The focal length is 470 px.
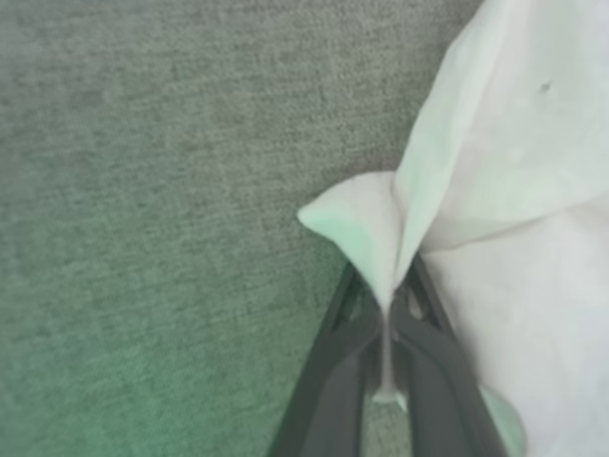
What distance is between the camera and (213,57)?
0.272 feet

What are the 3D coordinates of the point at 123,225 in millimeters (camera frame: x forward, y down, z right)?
(89, -1, -31)

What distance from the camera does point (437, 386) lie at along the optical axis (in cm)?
6.5

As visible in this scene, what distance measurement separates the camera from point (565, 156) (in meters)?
0.08

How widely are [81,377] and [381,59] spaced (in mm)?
80

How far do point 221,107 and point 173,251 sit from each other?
0.090 ft

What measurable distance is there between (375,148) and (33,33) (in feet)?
0.20

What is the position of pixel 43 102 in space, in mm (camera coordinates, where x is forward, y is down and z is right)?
(84, -21, -43)

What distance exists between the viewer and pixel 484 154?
0.270 feet

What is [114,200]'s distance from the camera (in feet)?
0.29

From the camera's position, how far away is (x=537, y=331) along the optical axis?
8.3cm

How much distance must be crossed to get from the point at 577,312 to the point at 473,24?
0.06 m

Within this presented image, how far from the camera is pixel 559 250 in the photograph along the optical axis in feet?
0.27

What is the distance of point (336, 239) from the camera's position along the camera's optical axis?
0.284ft

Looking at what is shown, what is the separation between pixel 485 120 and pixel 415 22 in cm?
2.3

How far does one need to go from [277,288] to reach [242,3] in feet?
0.17

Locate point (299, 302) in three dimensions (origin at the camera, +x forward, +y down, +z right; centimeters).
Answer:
(9.4, 1.4, -0.1)

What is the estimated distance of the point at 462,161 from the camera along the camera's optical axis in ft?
0.27
